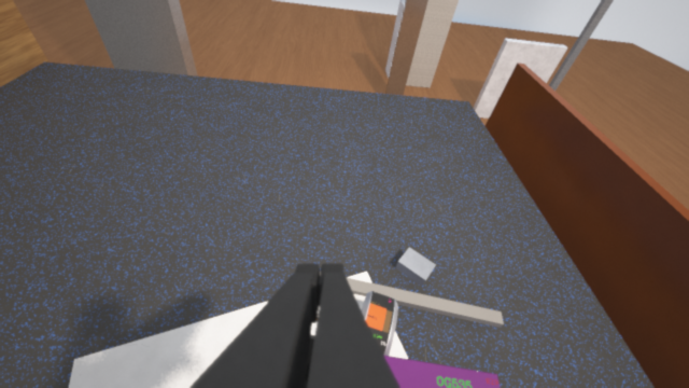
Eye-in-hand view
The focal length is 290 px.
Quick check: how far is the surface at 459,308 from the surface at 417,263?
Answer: 3 inches
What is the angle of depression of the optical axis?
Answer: 45°
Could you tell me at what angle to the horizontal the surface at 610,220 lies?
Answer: 90°
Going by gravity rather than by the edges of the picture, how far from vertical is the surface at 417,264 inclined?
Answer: 90°
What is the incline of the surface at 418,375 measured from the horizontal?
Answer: 0°
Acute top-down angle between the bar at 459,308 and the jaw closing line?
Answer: 11°
